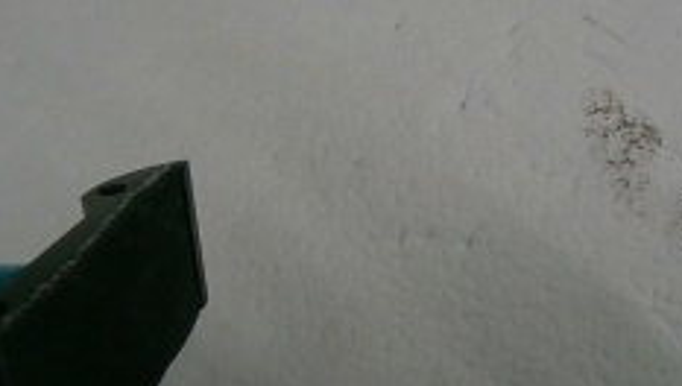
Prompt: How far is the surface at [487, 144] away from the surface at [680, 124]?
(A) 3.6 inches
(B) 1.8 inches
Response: (B)

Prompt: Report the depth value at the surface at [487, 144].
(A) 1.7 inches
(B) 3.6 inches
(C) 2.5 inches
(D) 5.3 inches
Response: (D)

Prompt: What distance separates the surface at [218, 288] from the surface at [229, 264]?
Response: 0.2 inches.

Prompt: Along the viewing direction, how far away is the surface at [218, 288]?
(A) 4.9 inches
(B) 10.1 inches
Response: (A)

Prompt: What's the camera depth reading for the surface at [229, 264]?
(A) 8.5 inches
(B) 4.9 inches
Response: (B)

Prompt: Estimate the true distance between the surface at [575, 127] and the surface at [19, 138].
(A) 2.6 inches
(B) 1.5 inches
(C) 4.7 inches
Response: (C)

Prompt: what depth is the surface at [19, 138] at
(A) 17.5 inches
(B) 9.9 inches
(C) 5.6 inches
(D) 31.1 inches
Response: (C)

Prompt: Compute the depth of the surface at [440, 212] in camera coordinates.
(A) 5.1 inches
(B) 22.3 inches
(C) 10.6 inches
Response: (A)

